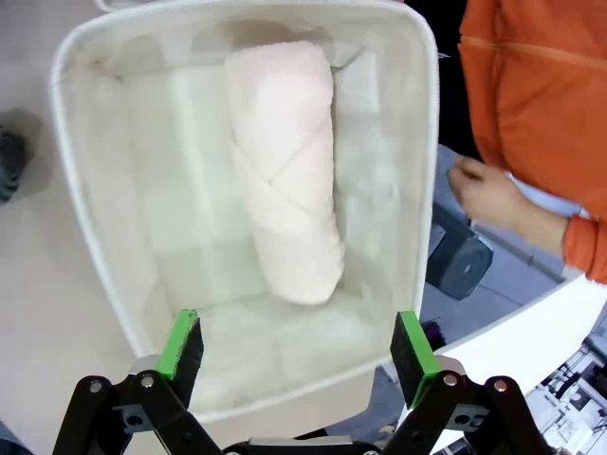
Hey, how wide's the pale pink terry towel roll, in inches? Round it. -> 3 inches
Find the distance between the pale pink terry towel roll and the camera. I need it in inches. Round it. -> 8 inches
